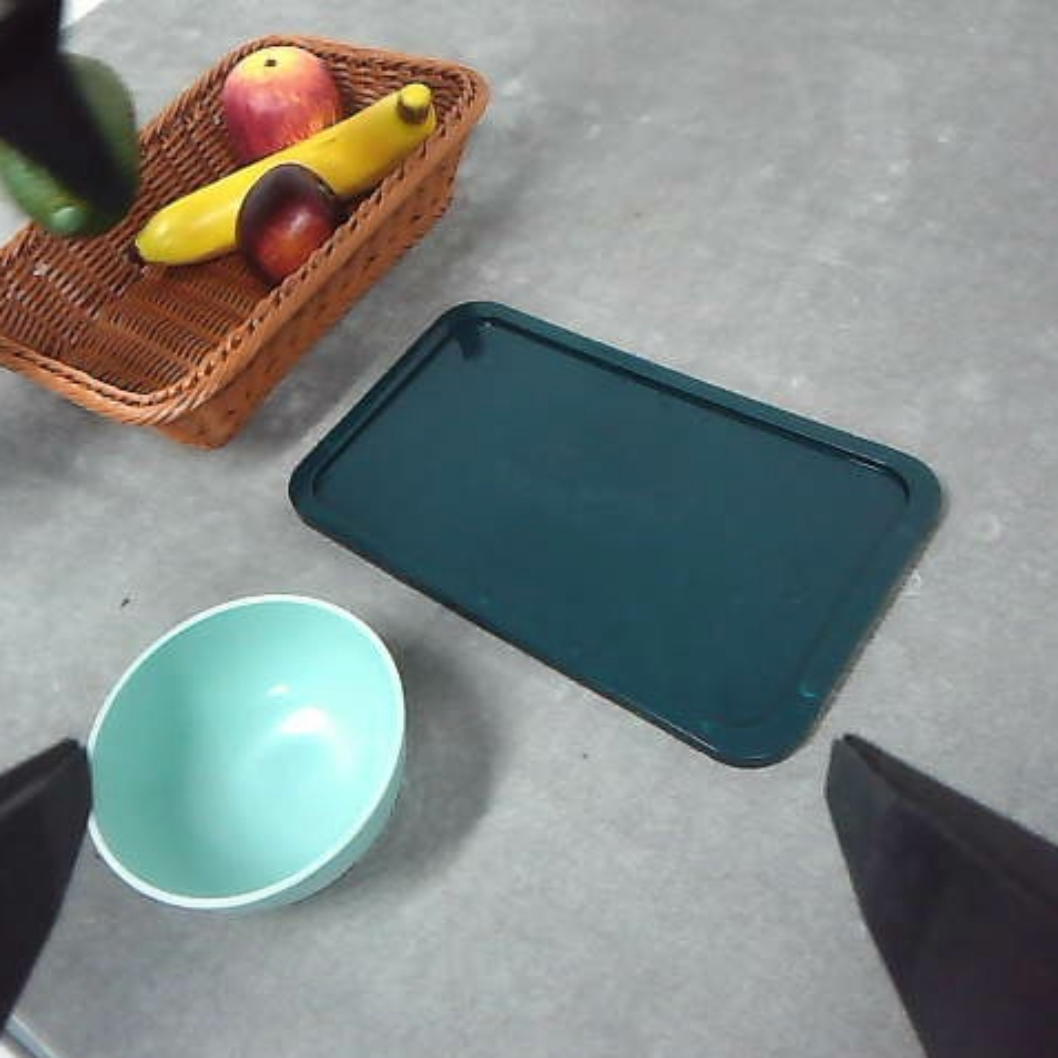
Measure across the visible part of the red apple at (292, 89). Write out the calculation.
Physical size ≈ 6.9 cm
Edge pixels: (224, 120), (329, 73)
Size in the image = √((329 − 224)² + (120 − 73)²) = 115 px
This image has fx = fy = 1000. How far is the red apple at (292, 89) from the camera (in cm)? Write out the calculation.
Distance = focal length × physical size / size in the image = 1000 × 6.9 / 115 = 60.0 cm
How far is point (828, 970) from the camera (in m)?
0.331
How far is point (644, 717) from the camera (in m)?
0.393
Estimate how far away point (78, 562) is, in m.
0.497
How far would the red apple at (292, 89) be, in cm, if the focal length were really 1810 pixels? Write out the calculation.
Distance = focal length × physical size / size in the image = 1810 × 6.9 / 115 = 108.6 cm
